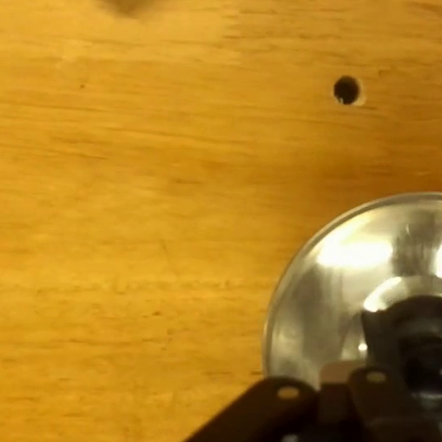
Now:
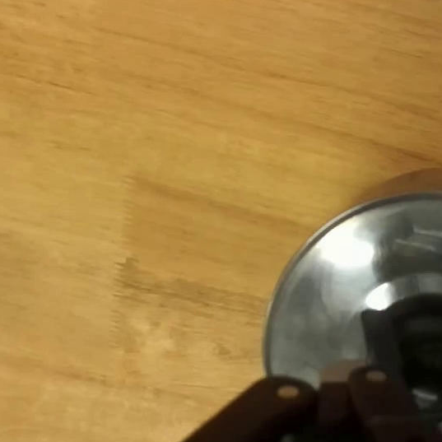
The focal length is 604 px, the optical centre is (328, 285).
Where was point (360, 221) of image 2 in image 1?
moved
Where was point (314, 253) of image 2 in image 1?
moved
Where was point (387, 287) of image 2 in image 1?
moved
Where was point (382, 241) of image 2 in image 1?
moved
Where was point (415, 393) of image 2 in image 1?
moved
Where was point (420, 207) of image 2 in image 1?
moved
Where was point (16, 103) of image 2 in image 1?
out of view
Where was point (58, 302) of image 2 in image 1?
out of view
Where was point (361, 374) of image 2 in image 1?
on the gripper
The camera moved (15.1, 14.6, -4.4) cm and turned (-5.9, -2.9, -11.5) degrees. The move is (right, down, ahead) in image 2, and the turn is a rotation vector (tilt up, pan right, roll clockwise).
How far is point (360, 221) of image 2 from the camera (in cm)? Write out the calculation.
Same point in image 1: it moved, so can't triangulate
Depth by eye ≈ 17.6 cm
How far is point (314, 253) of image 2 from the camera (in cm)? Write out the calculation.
Same point in image 1: it moved, so can't triangulate
Depth by eye ≈ 18.0 cm
